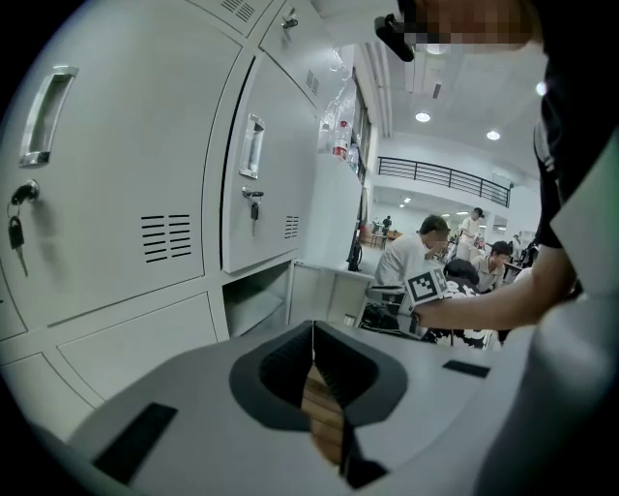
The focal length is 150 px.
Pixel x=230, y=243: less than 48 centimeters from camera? Yes.
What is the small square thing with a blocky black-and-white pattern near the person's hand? It's a printed visual marker, like the tags cameras use for tracking.
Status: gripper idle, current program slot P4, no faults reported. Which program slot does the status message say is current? Slot P4
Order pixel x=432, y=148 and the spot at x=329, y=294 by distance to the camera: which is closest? The spot at x=329, y=294.
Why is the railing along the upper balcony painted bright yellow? It isn't yellow; the railing is black.
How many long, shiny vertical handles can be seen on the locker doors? Two handles
